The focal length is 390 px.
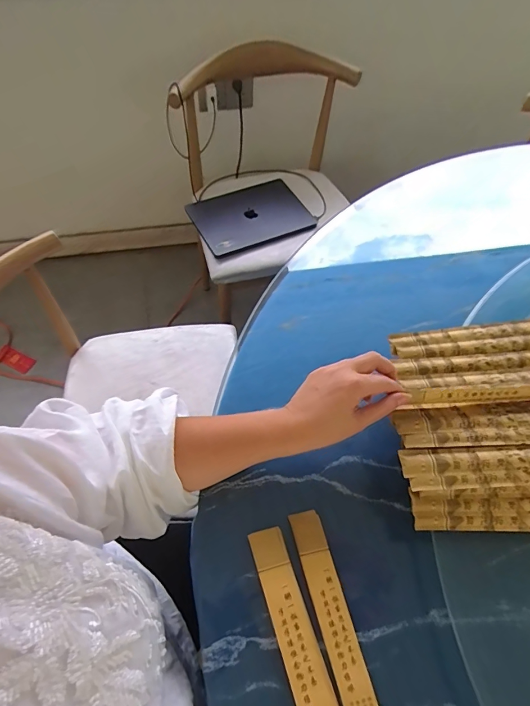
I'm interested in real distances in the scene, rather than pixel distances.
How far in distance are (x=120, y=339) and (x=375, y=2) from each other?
1400mm

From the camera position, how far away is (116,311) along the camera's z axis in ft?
5.065

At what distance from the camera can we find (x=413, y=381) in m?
0.463

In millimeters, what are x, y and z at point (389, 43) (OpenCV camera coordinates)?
(433, -1078, 1628)

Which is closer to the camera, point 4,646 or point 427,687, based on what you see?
point 4,646

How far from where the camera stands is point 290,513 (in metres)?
0.404

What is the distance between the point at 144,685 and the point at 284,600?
0.146 meters

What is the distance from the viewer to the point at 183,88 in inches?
43.81

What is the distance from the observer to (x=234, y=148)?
143.9 cm

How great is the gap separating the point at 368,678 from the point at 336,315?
1.415 ft

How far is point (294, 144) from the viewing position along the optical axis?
163.9 cm

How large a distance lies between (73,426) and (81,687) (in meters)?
0.213

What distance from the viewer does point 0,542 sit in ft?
0.661

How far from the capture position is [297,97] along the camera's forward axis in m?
1.463

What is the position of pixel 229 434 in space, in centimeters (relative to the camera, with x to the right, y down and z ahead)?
(-3.8, 8.7, 38.6)

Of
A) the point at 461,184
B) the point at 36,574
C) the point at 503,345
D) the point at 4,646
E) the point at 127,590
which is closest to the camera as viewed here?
the point at 4,646

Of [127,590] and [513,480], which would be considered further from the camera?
[513,480]

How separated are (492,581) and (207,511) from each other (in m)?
0.303

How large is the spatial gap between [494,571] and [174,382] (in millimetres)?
663

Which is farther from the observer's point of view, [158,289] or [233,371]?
[158,289]

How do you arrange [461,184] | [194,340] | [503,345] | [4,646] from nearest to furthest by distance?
[4,646] → [503,345] → [461,184] → [194,340]

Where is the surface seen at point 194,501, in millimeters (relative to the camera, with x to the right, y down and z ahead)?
(-78, 165, 398)

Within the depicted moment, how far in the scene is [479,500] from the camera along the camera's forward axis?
0.378 meters
